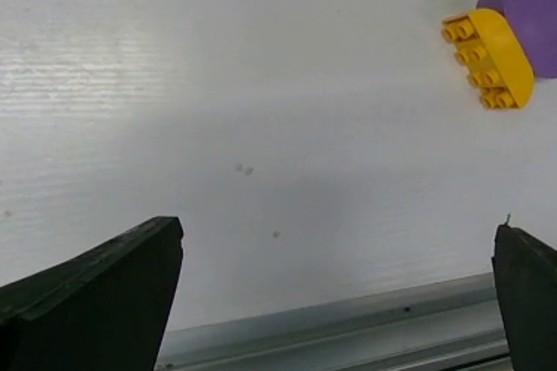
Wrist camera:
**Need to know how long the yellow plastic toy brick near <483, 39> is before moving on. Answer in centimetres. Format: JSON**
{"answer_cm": 6.1}

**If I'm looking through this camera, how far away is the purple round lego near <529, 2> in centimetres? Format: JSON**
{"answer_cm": 32.7}

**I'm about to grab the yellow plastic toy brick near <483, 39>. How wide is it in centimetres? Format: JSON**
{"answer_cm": 3.4}

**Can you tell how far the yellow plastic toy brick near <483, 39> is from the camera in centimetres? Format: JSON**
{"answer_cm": 32.1}

